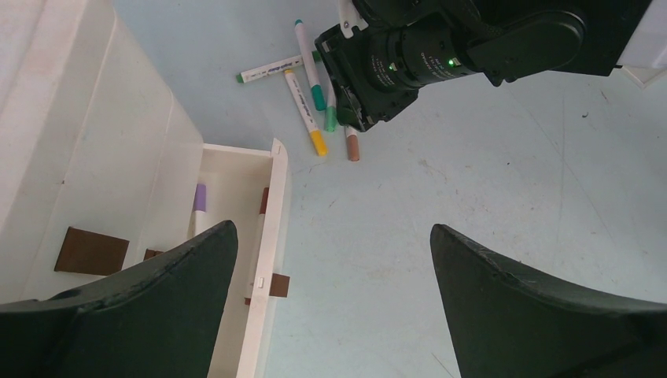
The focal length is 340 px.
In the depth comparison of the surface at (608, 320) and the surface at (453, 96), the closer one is the surface at (608, 320).
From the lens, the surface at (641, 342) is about 5.0 centimeters away.
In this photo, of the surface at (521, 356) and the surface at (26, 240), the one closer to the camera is the surface at (521, 356).
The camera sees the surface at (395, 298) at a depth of 36.2 centimeters.
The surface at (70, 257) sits 15.3 centimeters from the camera.
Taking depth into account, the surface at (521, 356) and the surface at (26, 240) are 17.5 centimeters apart.
